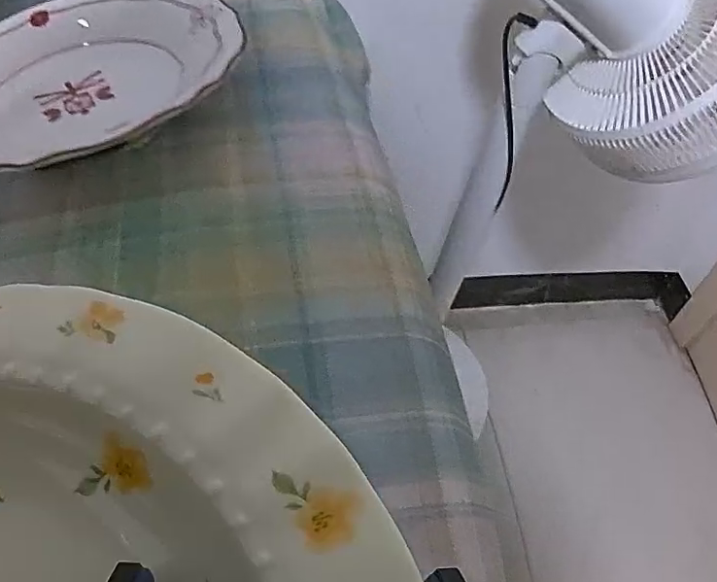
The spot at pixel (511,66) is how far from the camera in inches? 20.1
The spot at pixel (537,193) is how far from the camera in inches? 35.4
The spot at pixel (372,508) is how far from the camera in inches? 4.0
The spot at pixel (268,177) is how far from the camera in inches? 9.8
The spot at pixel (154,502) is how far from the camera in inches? 4.3
